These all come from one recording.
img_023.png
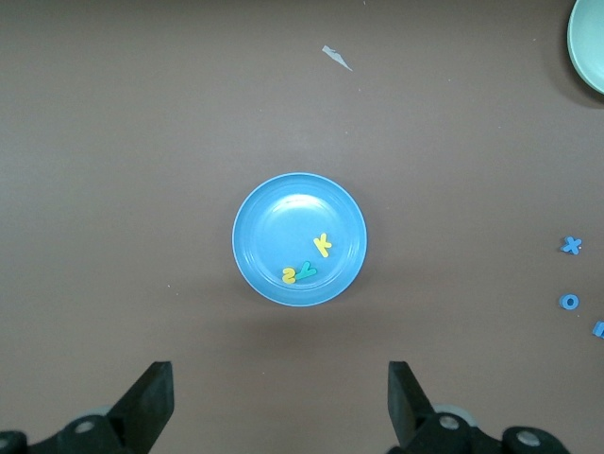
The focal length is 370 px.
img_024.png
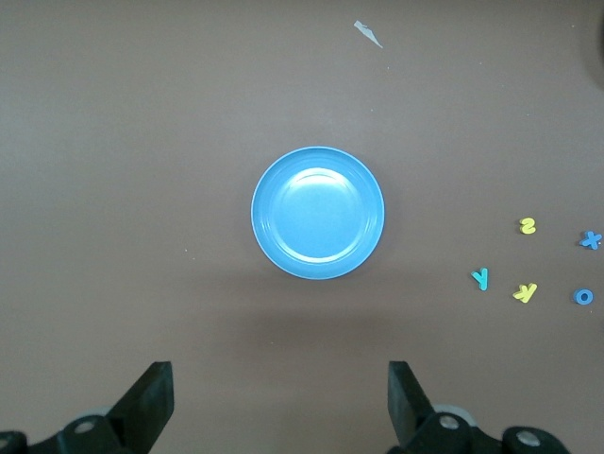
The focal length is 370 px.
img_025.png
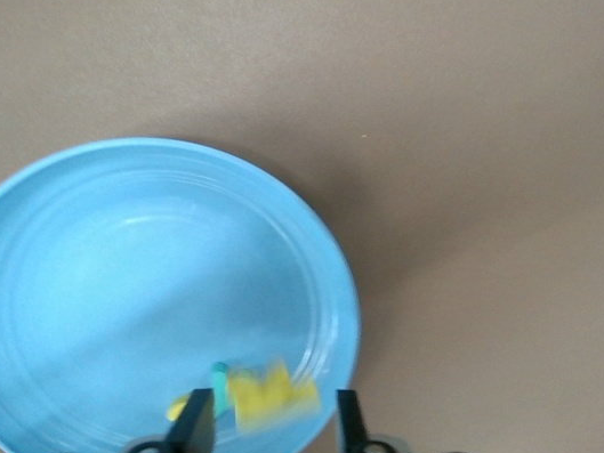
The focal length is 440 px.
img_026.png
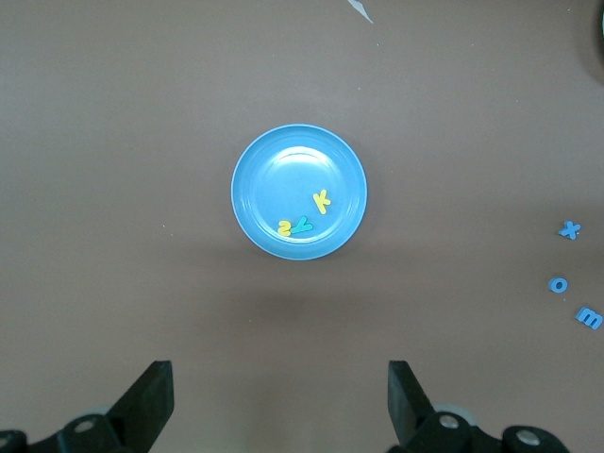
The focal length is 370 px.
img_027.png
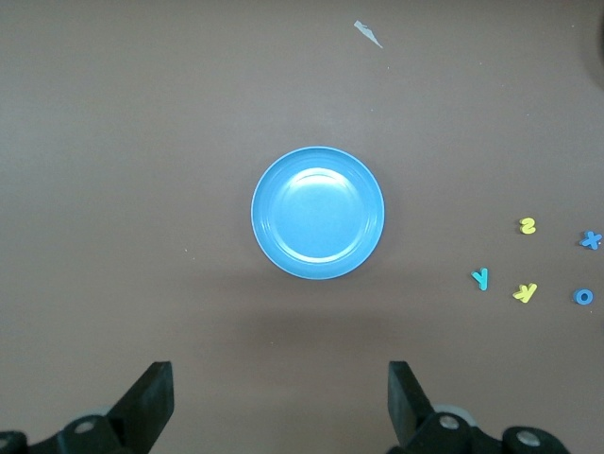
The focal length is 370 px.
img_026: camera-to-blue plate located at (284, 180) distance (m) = 0.55
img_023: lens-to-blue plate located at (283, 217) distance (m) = 0.55
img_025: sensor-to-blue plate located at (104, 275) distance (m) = 0.22
